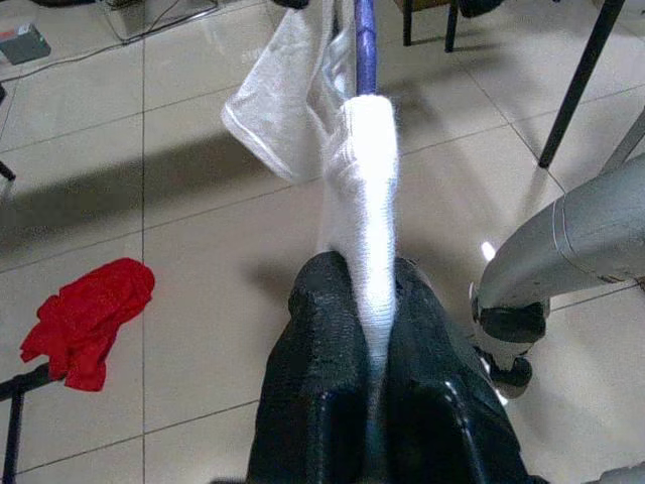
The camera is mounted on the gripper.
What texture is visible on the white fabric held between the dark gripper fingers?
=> The white fabric has a ribbed, knitted texture.
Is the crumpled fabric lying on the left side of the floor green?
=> No, it is red.
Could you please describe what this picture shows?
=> A dark gripper holds white fabric beside a blue-purple rod above a pale tiled floor, with a crumpled red cloth on the left and a grey robotic limb on the right.
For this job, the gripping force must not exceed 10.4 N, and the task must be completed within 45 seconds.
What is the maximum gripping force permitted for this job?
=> The maximum permitted gripping force is 10.4 N.
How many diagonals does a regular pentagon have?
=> Five diagonals.
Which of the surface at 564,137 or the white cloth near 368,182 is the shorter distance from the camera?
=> the white cloth near 368,182
